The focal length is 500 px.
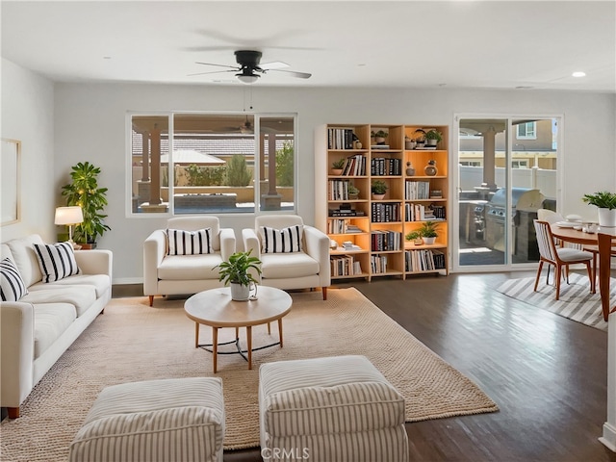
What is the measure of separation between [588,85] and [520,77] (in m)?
1.36

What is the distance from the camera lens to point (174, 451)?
1958mm

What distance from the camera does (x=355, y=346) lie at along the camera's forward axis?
13.4ft

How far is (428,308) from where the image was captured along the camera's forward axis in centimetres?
528

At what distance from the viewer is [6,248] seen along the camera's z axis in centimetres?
426

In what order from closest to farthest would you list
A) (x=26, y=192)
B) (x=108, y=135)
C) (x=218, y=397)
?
(x=218, y=397)
(x=26, y=192)
(x=108, y=135)

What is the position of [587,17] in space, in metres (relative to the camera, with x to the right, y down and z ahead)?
(2.11, -1.61, 3.78)

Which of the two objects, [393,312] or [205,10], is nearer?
[205,10]

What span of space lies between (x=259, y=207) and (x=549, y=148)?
442 cm

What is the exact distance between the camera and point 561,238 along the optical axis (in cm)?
525

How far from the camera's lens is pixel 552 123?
7.49 m

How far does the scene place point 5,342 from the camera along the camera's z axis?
2855 mm

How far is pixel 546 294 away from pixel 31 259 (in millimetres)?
5401

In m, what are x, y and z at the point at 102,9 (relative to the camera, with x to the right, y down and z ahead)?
(-1.43, -1.55, 3.50)

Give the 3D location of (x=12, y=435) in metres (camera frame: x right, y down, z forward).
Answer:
(-1.60, 1.10, 2.71)

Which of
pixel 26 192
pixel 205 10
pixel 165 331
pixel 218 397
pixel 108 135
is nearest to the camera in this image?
pixel 218 397

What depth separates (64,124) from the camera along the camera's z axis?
6.32 metres

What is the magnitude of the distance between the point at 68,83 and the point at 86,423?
17.7 ft

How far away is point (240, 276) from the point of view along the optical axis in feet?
13.0

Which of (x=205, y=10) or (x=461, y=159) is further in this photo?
(x=461, y=159)

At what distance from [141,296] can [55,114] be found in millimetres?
2579

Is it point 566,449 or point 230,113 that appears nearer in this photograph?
point 566,449

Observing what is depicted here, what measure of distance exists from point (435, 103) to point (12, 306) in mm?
5910
